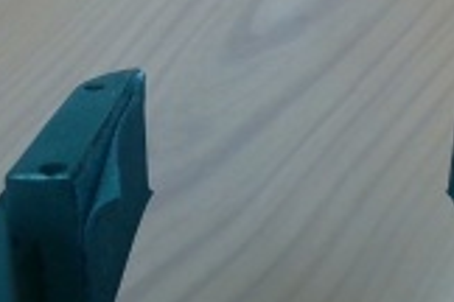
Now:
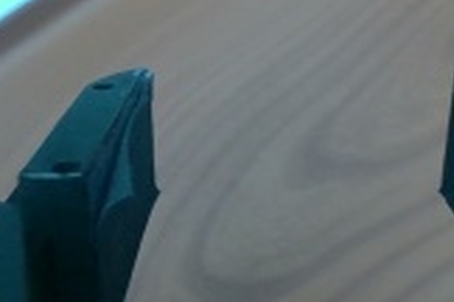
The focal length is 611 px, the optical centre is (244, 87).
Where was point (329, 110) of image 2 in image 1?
hidden
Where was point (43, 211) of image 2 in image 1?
on the gripper
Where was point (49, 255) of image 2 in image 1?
on the gripper
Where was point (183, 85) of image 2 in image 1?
out of view
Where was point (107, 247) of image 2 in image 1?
on the gripper
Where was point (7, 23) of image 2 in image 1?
out of view
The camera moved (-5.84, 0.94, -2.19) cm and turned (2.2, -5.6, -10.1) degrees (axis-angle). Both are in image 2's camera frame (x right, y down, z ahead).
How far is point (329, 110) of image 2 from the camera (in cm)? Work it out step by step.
Match in image 1: hidden, so can't triangulate
Estimated depth ~ 21.4 cm
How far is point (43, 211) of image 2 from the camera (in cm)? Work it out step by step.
Match in image 1: it moves with the camera, so can't triangulate
Estimated depth ~ 7.2 cm
